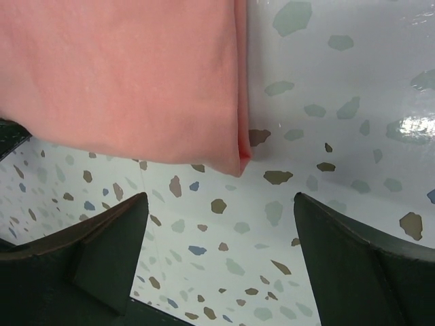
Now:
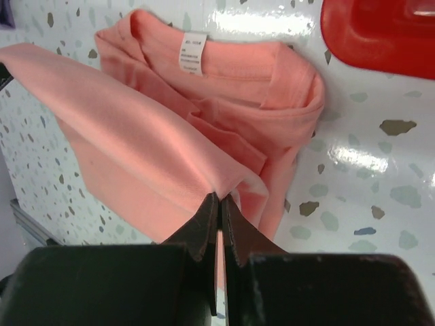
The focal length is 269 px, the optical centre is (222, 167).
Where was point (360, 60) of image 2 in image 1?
moved
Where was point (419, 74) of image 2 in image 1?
moved
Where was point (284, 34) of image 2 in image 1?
out of view
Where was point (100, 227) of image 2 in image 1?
[21, 184]
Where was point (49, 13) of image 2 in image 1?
out of view
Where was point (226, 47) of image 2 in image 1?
out of view
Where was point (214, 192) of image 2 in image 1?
moved
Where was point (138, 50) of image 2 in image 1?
out of view
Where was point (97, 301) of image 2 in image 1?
on the gripper
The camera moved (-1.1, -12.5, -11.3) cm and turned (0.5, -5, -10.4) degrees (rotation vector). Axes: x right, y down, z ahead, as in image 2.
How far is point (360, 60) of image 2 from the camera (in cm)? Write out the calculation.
Same point in image 1: it moved, so can't triangulate
Depth by eye: about 10.6 cm
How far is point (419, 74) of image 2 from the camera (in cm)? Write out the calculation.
Same point in image 1: it moved, so can't triangulate
Depth by eye: about 9.7 cm
